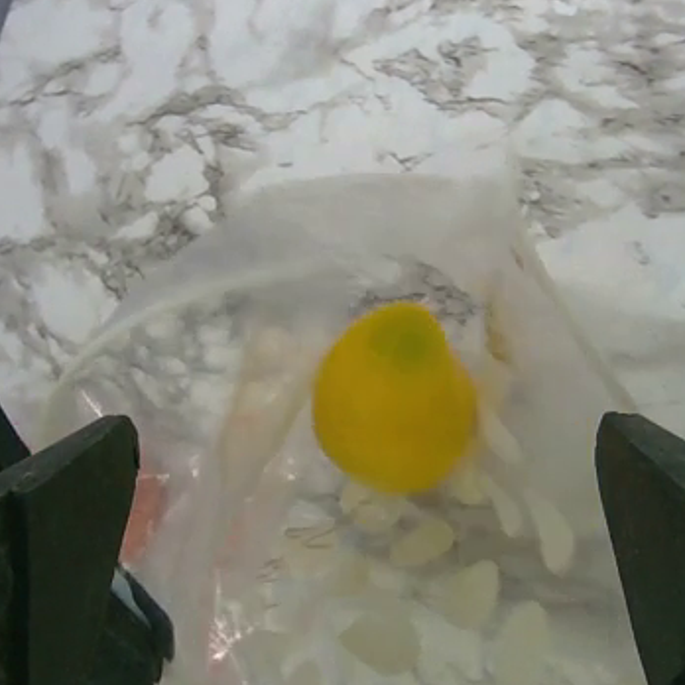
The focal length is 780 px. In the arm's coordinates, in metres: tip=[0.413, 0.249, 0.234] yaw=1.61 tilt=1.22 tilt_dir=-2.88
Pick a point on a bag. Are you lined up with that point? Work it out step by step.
Bag: at (386, 646)
Where the gripper would land if it went straight down: (636, 495)
Offset right in the picture ≈ -0.126 m
Offset up in the picture ≈ -0.066 m
Picture right, in the arm's axes = (cos(yaw), sin(yaw)) = (cos(1.61), sin(1.61)) = (-0.039, 0.999)
Picture up, in the arm's axes = (-sin(yaw), cos(yaw)) = (-0.999, -0.039)
Move = offset right * picture right + offset up * picture up = -0.126 * (-0.039, 0.999) + (-0.066) * (-0.999, -0.039) = (0.071, -0.123) m
Target = tip + move = (0.413, 0.249) + (0.071, -0.123) = (0.484, 0.126) m
Length of the move = sqrt(0.071^2 + (-0.123)^2) = 0.142 m
Lined up (within 0.02 m)? 0.142 >= 0.02, so no
